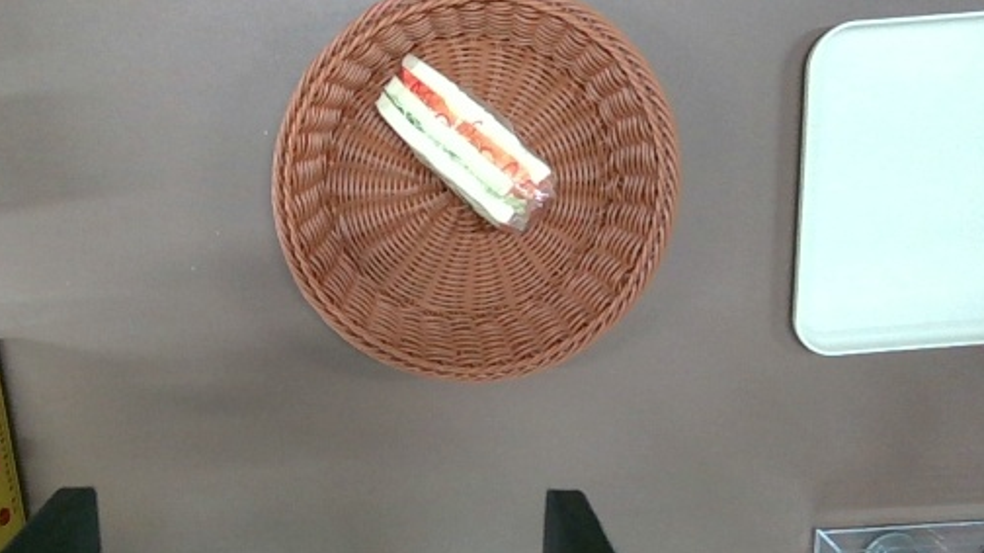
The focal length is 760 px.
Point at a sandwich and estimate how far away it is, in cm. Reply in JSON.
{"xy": [465, 141], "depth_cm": 49.6}
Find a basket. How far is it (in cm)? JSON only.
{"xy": [399, 268], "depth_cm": 60.4}
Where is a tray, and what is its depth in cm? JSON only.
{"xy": [906, 190], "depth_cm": 59.9}
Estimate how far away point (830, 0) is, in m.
0.569
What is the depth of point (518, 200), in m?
0.470
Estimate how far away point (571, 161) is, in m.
0.583
